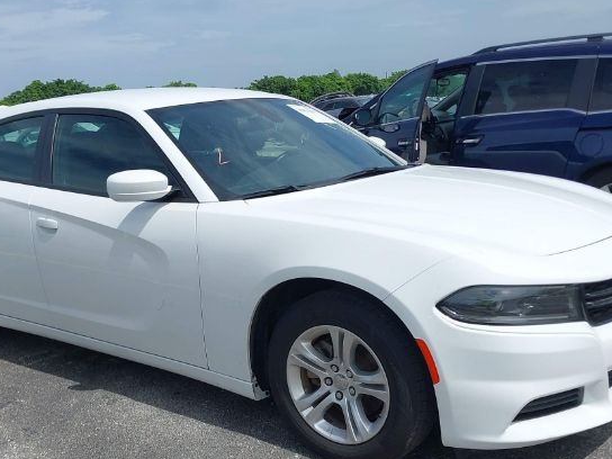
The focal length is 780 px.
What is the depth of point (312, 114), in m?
4.59
